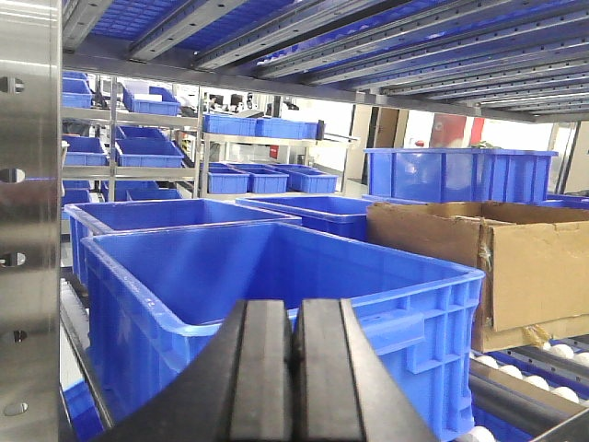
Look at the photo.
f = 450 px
farther object (the big blue bin @ (277, 286) | the cardboard box @ (497, 259)): big blue bin
farther object (pixel (294, 404) | pixel (159, 231)): pixel (159, 231)
farther object (pixel (318, 395) | pixel (350, 91)): pixel (350, 91)
